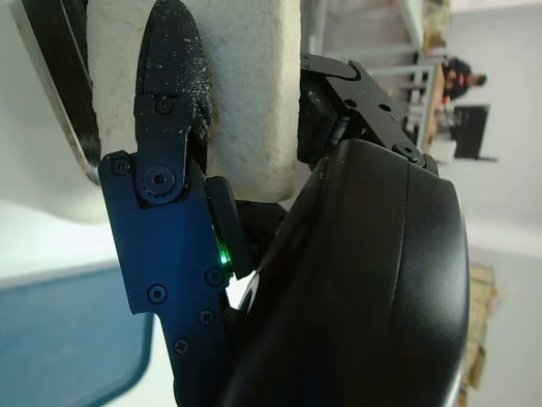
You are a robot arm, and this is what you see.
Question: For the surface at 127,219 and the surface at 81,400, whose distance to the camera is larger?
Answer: The surface at 81,400.

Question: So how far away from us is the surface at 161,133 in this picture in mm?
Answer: 76 mm.

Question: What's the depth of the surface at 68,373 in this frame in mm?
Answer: 326 mm.

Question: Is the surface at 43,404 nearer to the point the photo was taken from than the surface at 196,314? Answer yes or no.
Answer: No.

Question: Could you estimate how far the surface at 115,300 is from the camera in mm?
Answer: 361 mm.

